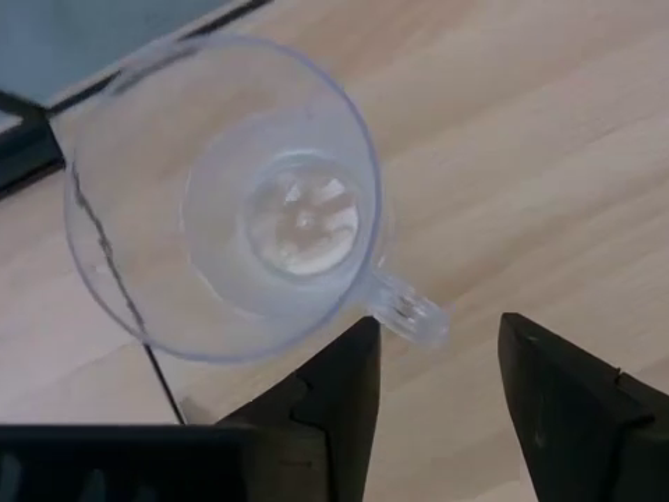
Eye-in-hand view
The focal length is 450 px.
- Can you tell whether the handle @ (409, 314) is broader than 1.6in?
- No.
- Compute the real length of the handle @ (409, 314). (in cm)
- About 3.7cm.
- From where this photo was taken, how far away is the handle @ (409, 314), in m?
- About 0.180m.
